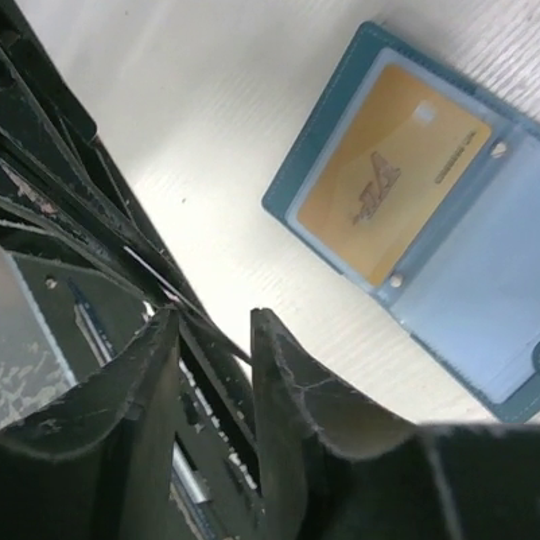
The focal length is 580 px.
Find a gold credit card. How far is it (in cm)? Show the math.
Position in the image: (410, 143)
Edges: (330, 248), (442, 95)
Span in the image = sqrt((442 - 330)^2 + (248 - 95)^2) = 190 px
Real span: about 8.5 cm
Distance from the camera = focal length * real span / span in the image = 580 * 8.5 / 190 = 25.9 cm
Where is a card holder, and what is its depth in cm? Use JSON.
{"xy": [509, 249], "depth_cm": 23.1}
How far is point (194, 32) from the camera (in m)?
0.331
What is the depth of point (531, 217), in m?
0.224
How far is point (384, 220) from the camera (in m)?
0.261
